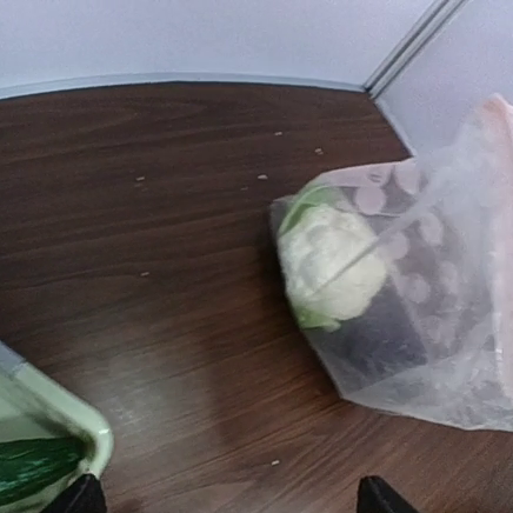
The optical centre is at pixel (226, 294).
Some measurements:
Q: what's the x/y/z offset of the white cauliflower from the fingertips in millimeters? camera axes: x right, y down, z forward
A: (77, -96, 204)
